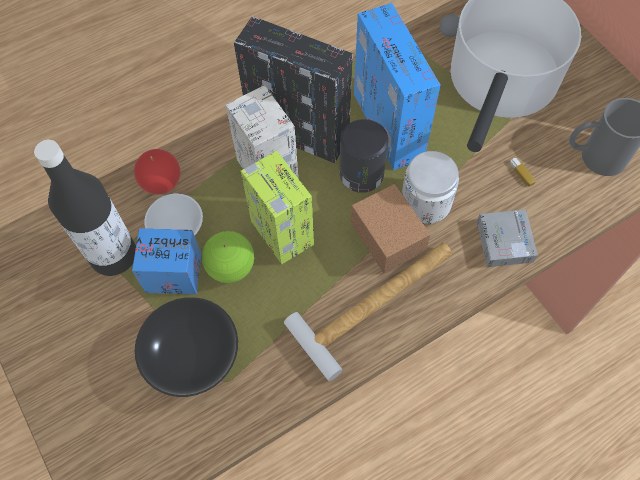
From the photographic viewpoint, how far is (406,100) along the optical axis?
104.9cm

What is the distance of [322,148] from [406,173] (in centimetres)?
16.0

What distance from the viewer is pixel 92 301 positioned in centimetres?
112.4

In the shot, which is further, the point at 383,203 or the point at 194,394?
the point at 383,203

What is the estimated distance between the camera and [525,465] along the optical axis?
1.875 m

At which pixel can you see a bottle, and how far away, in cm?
[86, 213], 97.2 cm

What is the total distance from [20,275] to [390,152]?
2.042 feet

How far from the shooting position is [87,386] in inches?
41.95

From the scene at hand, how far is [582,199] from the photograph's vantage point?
119.1cm

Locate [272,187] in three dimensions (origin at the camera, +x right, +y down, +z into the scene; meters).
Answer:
(-0.067, -0.074, 1.024)

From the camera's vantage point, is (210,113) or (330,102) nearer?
(330,102)

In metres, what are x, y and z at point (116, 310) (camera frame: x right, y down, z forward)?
(-0.312, 0.108, 1.117)

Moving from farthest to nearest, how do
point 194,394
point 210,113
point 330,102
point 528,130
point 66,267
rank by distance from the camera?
point 210,113, point 528,130, point 66,267, point 330,102, point 194,394

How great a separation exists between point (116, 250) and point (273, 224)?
0.803ft

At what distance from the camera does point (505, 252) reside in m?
1.121

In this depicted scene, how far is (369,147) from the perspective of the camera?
1.109m

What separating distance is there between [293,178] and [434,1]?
177.2 cm

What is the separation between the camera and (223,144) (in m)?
1.248
